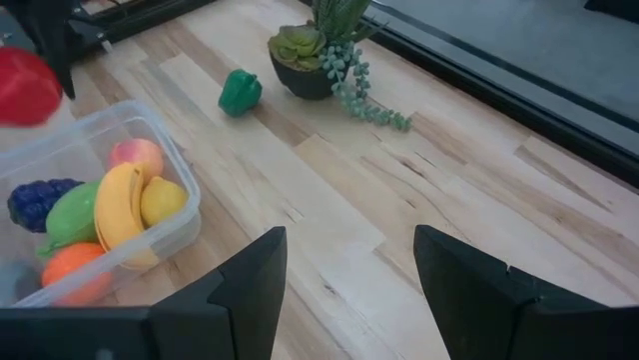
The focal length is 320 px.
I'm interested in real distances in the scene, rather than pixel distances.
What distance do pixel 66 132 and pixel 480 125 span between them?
44.2 cm

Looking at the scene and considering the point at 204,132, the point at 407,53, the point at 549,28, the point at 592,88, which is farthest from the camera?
the point at 549,28

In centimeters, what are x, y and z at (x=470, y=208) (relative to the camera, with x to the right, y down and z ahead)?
(14.9, 2.6, 32.1)

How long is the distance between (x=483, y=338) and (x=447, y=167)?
0.304 m

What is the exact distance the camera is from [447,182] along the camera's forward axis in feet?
1.113

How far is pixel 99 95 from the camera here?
445 millimetres

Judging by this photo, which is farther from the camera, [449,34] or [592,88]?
[449,34]

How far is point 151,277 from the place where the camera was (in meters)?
0.293

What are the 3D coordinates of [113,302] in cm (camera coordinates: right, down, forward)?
(-18.1, 10.5, 28.1)

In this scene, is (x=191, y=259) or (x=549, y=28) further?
(x=549, y=28)

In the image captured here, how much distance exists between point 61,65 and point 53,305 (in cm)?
17.7

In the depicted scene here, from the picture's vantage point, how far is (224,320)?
5.5 centimetres

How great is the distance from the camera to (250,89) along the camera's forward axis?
38.5cm

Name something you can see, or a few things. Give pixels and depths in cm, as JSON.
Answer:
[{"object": "lemon", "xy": [163, 198], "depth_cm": 29.2}, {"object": "dark green vegetable", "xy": [240, 90], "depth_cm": 38.2}, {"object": "banana", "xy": [118, 208], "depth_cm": 27.0}]

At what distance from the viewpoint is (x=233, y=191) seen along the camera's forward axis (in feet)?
1.128

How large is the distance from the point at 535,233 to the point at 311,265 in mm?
213

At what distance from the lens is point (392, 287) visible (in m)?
0.279

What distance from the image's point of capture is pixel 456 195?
33.0 centimetres
